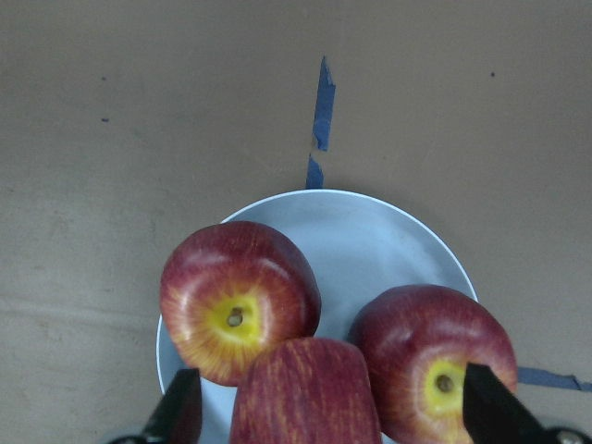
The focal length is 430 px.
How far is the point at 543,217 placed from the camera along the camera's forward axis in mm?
252

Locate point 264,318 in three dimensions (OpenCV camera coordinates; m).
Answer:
(-0.014, 0.041, 0.186)

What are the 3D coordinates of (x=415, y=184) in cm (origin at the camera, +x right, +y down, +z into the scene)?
(6.9, -2.3, 25.1)

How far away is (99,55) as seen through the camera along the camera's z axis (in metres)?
0.251

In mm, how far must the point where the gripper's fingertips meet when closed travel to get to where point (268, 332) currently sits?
38

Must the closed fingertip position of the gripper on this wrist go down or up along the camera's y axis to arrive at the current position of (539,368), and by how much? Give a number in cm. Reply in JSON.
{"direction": "down", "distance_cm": 3.0}

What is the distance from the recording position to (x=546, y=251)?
0.253 meters

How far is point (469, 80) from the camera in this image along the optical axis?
0.811 feet

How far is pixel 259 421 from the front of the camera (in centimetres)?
14.0

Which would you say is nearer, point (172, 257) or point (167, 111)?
point (172, 257)

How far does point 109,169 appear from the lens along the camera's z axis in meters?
0.255

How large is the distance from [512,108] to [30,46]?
285 millimetres

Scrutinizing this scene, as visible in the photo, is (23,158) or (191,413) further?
(23,158)

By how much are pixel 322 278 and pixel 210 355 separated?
0.088 meters

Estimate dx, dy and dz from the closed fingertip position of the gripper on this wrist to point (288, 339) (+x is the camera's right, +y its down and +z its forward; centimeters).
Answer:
(-1.6, -0.7, 2.8)

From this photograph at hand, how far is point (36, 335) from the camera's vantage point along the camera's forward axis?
26.2 cm

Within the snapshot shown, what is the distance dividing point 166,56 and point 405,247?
17.7cm

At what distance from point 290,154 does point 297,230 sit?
0.148 feet

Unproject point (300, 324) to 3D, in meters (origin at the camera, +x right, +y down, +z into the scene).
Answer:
(0.001, 0.044, 0.189)

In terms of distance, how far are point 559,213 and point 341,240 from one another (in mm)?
129

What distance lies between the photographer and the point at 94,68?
251mm

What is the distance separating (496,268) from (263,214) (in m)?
0.142

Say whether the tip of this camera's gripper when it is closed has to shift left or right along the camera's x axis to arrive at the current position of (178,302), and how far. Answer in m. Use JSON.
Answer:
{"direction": "left", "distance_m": 0.063}

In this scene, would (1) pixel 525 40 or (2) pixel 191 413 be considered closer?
(2) pixel 191 413

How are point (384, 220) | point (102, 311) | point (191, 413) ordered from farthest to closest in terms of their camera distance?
point (102, 311) → point (384, 220) → point (191, 413)

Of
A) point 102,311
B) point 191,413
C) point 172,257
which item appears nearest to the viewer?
point 191,413

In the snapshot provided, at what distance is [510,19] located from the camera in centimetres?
24.5
